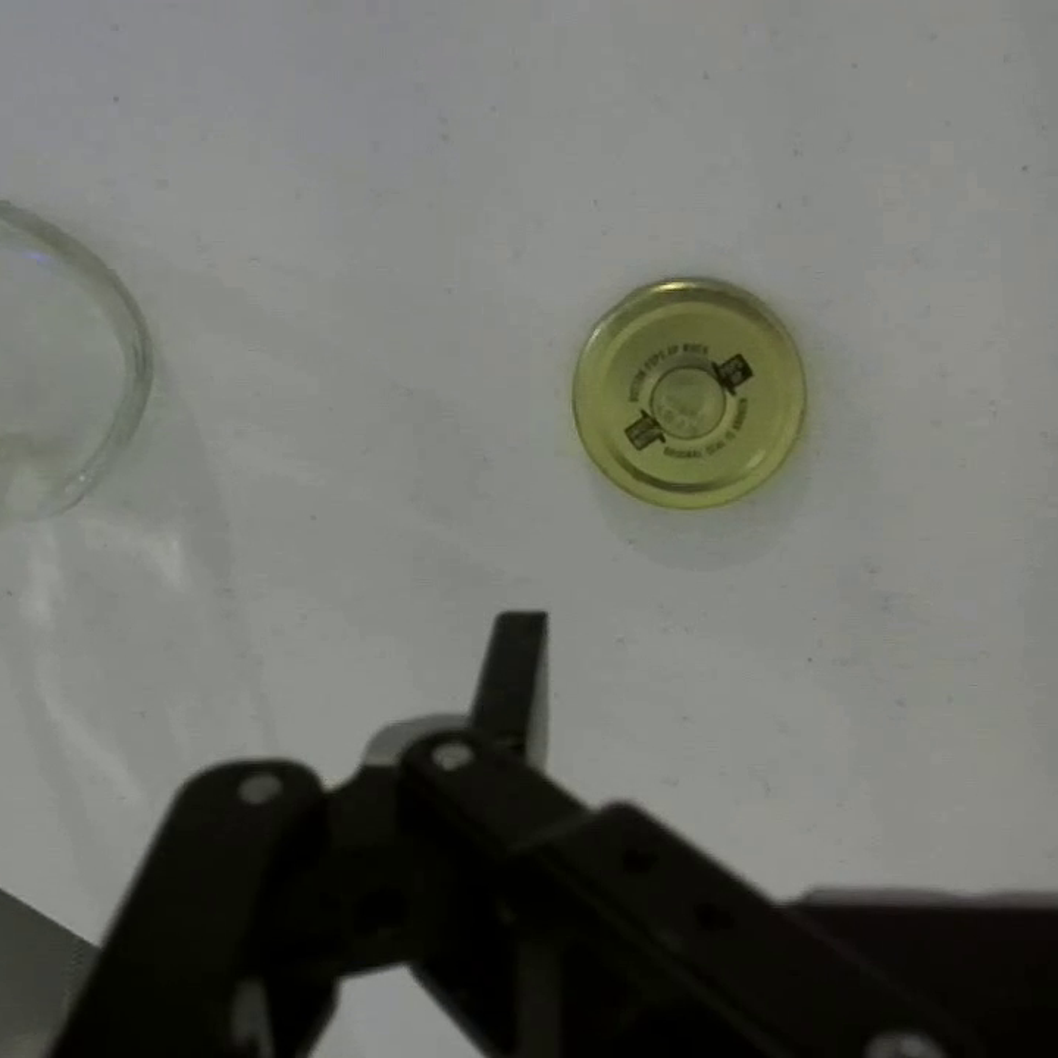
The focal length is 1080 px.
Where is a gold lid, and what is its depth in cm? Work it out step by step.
Position in the image: (689, 372)
Opposite edges: (572, 393), (804, 393)
Size in pixels = 804 − 572 = 232 px
Actual size ≈ 6.4 cm
Distance = focal length × actual size / size in pixels = 1080 × 6.4 / 232 = 29.8 cm
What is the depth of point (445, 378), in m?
0.310
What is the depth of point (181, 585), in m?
0.342
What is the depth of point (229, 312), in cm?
30.5
